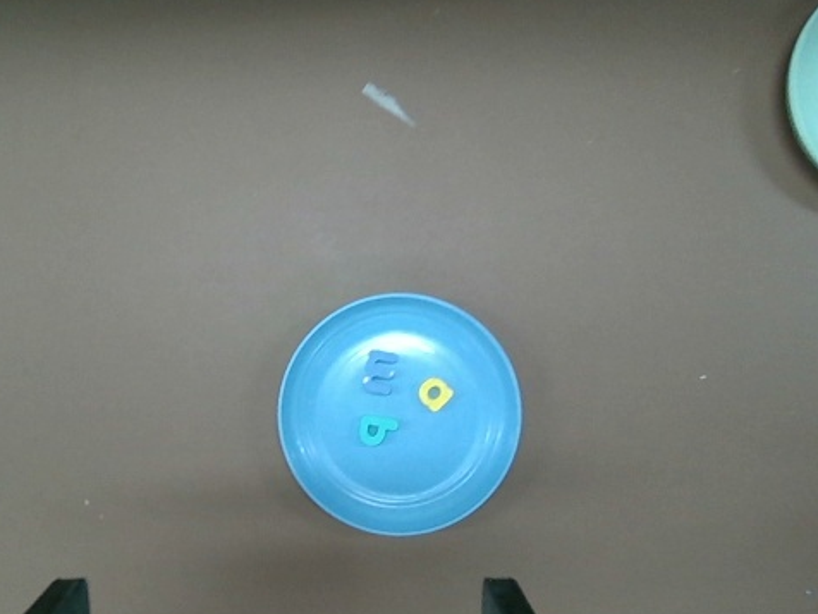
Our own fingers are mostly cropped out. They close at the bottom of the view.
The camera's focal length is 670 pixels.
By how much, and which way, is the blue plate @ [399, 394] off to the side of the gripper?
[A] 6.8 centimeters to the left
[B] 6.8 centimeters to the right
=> [B]
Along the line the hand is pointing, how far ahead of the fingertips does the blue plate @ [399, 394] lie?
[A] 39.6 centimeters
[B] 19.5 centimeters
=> [A]
